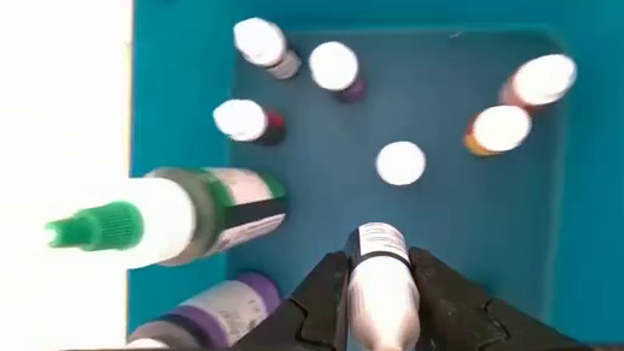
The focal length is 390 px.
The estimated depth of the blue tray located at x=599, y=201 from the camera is 14.4 cm.
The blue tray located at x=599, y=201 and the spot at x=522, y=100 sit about 5.0 cm from each other.
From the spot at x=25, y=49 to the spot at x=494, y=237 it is 29.0 cm.
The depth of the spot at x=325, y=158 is 20.1 cm.
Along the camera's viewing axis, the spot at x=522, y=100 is 15.0 cm out.
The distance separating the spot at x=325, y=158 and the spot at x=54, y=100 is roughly 17.1 cm.
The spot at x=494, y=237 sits 18.0 cm from the camera.
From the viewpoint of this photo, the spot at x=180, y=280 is 17.7 cm away.
